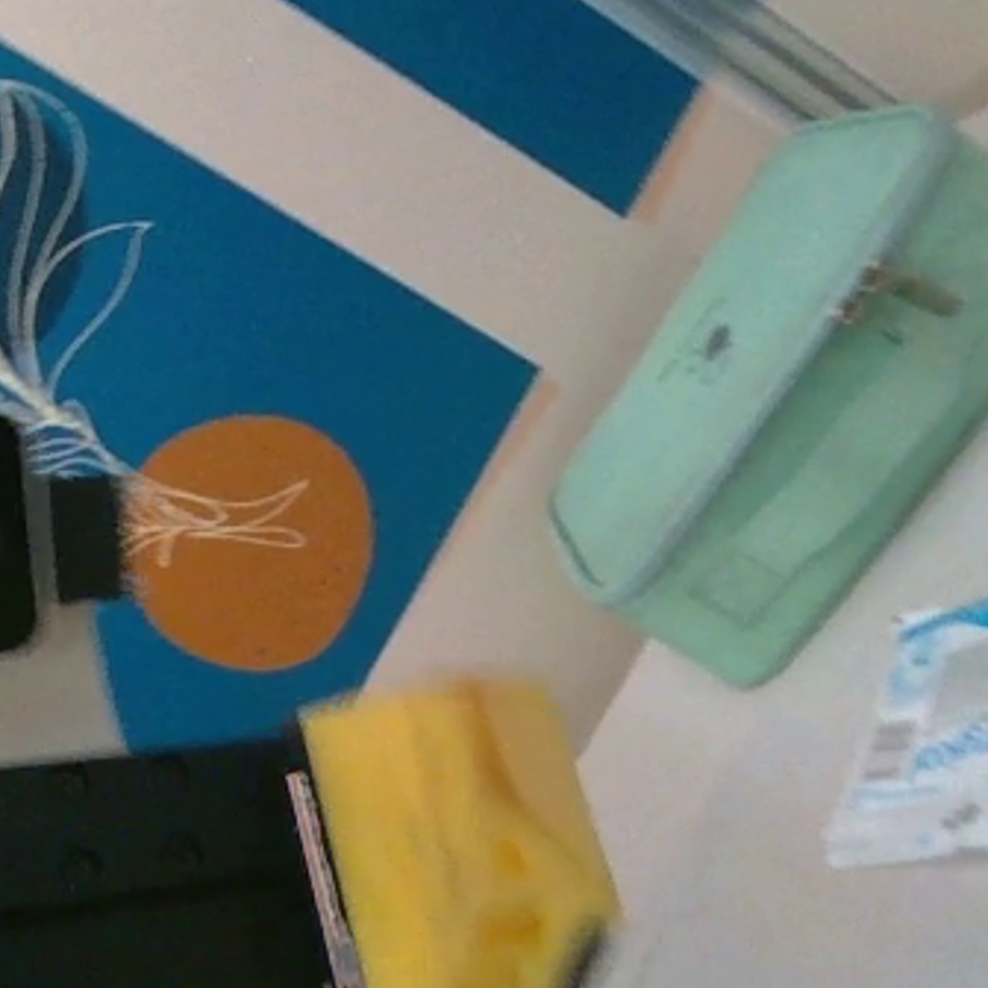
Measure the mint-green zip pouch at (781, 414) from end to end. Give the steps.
Physical size ≈ 23.5 cm
Endpoints: (631, 615), (979, 151)
Size in pixels = √((979 - 631)² + (615 - 151)²) = 580 px
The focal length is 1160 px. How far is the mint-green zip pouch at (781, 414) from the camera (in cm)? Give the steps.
Depth = focal length × physical size / size in pixels = 1160 × 23.5 / 580 = 47.0 cm
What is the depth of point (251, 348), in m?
0.713
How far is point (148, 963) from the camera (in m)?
0.171
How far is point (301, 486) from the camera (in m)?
0.728
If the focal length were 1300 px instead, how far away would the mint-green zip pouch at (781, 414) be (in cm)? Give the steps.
Depth = focal length × physical size / size in pixels = 1300 × 23.5 / 580 = 52.7 cm
